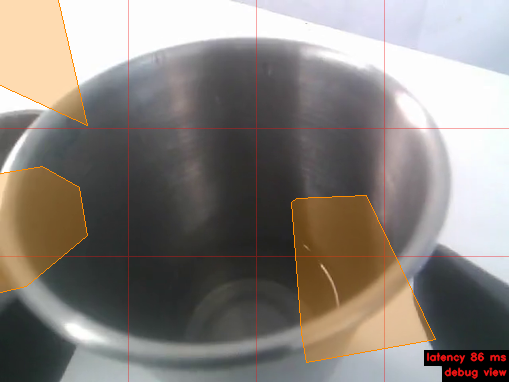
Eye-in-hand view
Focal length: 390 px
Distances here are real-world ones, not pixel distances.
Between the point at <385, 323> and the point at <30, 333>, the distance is 133 millimeters.
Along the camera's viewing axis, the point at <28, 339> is 86 millimeters out.
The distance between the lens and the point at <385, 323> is 165 millimeters.
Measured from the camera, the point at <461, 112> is 258 millimeters away.
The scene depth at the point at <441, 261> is 106 millimeters.
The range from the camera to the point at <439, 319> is 106 millimeters.
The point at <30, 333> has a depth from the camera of 87 millimeters.
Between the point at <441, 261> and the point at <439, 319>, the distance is 16 millimeters.
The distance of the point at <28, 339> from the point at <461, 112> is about 264 millimeters.
